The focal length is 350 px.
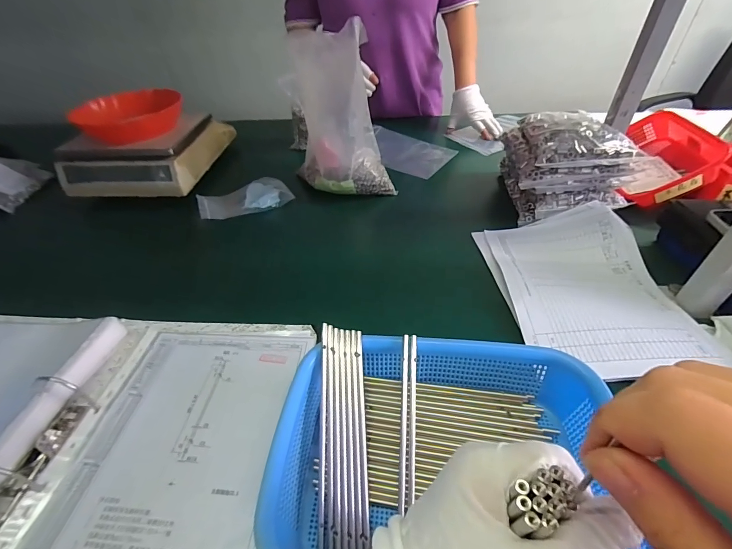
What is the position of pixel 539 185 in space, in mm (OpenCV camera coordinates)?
(282, -144, 562)

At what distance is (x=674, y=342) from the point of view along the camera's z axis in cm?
39.7

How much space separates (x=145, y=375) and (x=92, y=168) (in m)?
0.469

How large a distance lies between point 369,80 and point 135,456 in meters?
0.861

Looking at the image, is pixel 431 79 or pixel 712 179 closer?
pixel 712 179

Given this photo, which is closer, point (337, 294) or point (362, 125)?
point (362, 125)

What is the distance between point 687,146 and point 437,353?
2.135 ft

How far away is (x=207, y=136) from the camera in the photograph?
75.4cm

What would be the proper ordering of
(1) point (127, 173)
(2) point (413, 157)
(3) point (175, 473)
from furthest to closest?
(2) point (413, 157), (1) point (127, 173), (3) point (175, 473)

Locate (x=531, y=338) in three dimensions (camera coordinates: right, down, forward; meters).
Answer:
(0.207, 0.079, 0.433)

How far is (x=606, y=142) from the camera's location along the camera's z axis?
0.522 meters

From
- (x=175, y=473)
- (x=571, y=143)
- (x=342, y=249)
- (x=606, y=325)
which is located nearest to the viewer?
(x=175, y=473)

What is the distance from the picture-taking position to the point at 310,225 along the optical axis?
33.83 inches

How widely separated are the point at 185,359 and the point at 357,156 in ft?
1.530

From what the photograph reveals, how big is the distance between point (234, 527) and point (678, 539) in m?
0.316

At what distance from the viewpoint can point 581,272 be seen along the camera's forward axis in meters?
0.524

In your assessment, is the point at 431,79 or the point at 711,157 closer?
the point at 711,157

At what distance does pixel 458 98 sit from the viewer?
2.831 ft

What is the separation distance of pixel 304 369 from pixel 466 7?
36.58 inches

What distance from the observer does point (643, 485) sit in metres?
0.105

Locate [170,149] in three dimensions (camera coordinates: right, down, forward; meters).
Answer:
(-0.365, -0.234, 0.647)

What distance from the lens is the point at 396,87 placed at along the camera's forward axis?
902mm

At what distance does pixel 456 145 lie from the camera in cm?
86.0
